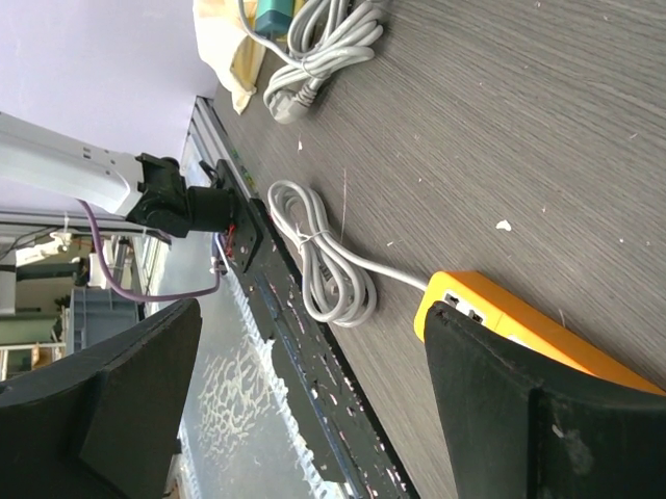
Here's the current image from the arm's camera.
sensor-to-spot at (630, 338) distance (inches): 9
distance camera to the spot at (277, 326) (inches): 21
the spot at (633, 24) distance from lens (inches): 9
